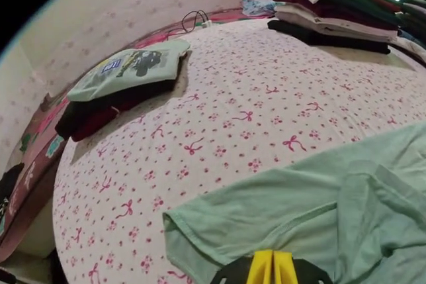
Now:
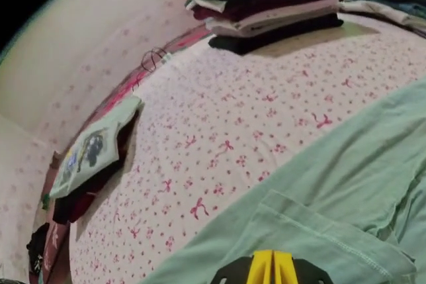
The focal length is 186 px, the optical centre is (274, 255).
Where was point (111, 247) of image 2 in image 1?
[142, 163]
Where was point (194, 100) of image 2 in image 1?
[265, 62]
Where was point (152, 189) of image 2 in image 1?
[223, 114]
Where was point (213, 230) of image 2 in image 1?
[318, 163]
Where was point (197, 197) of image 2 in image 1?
[291, 134]
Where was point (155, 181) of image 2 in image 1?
[228, 110]
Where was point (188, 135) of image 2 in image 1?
[268, 85]
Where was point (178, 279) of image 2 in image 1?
[272, 198]
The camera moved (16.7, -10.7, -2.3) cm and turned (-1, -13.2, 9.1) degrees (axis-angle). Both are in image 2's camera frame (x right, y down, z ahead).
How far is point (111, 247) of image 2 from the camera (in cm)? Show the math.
In image 1: (142, 163)
Lens distortion: too large to triangulate
Depth ≈ 30.3 cm
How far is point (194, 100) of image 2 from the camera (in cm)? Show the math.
In image 1: (265, 62)
Lens distortion: too large to triangulate
Depth ≈ 33.0 cm
